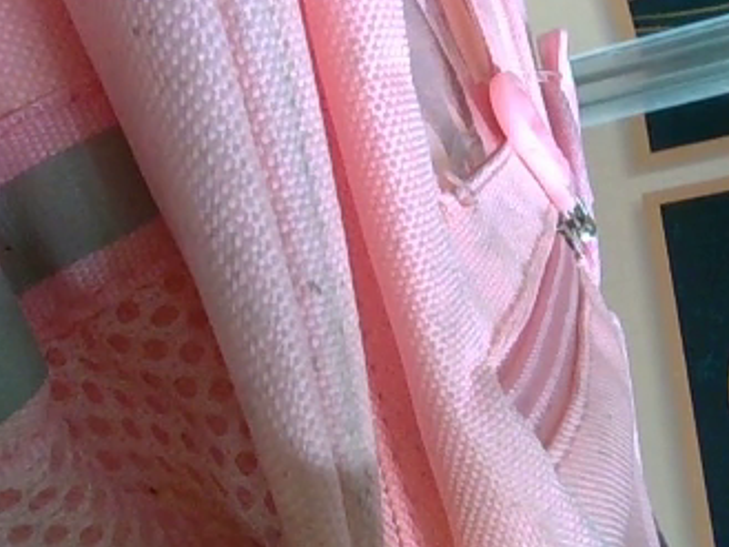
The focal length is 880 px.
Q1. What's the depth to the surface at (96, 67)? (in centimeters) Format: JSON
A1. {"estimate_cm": 6.6}

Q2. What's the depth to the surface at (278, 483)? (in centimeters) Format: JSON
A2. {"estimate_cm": 6.8}

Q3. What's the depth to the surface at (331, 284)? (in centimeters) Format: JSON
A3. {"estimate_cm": 7.0}

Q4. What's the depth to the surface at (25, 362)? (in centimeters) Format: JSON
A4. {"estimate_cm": 6.7}

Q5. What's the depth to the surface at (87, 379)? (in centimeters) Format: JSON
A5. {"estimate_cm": 7.3}

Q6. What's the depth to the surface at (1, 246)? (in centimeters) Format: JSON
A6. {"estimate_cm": 6.8}

